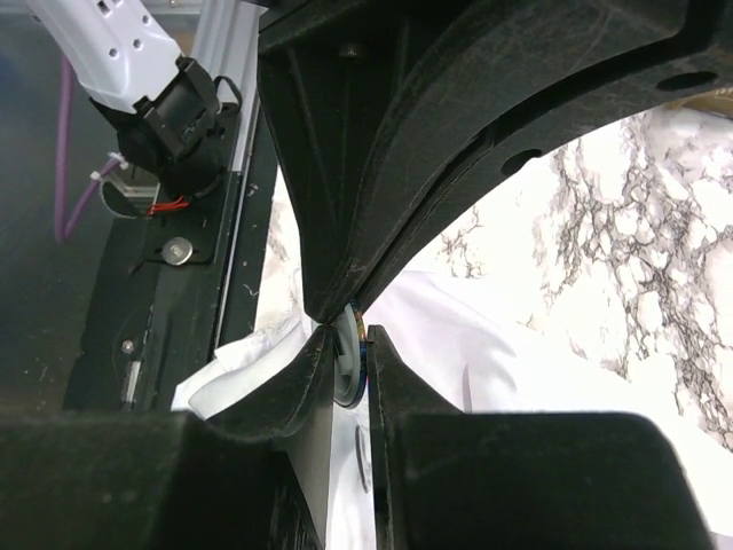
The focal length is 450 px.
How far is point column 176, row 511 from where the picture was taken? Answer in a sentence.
The depth of point column 176, row 511 is 3.7 centimetres.
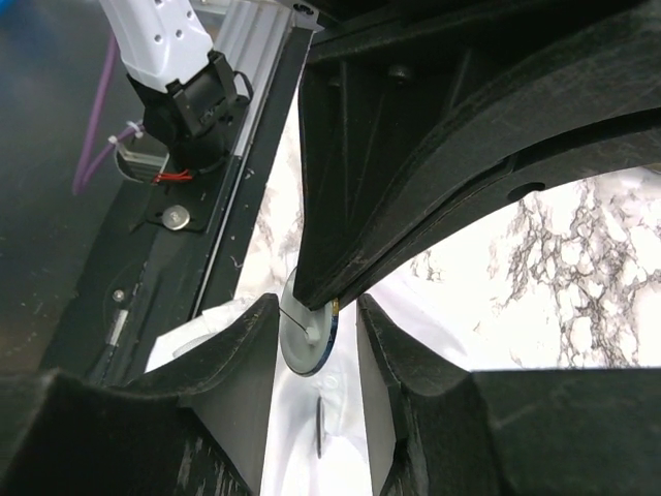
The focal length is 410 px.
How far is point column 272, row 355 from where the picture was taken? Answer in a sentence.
The depth of point column 272, row 355 is 13.0 centimetres.
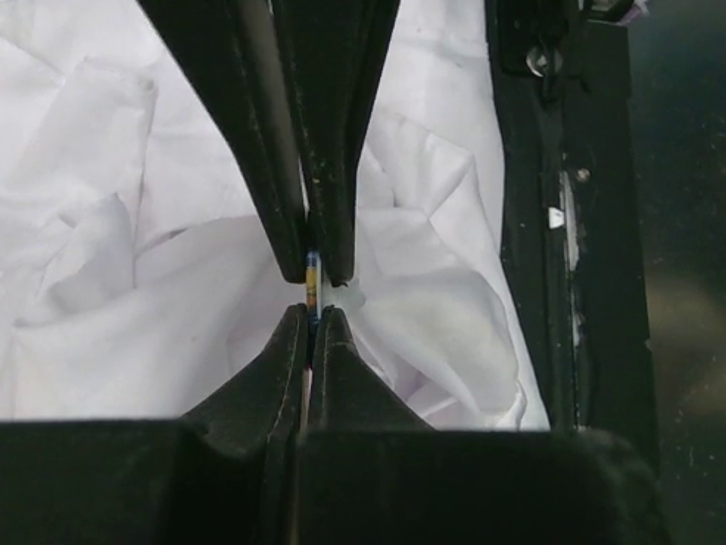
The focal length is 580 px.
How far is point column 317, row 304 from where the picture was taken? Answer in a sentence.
The depth of point column 317, row 304 is 13.6 centimetres.
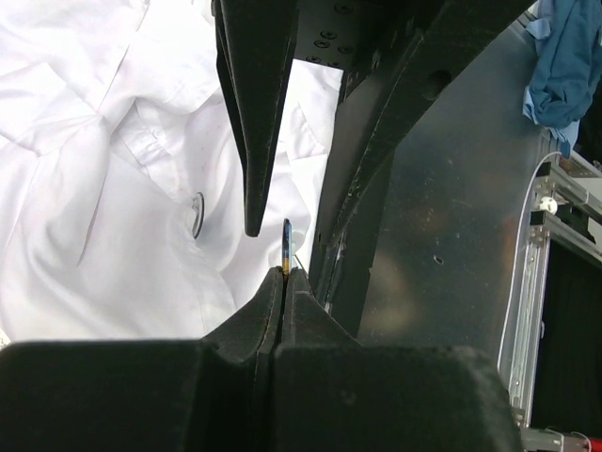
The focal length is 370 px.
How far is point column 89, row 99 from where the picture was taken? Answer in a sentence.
The depth of point column 89, row 99 is 33.8 centimetres.
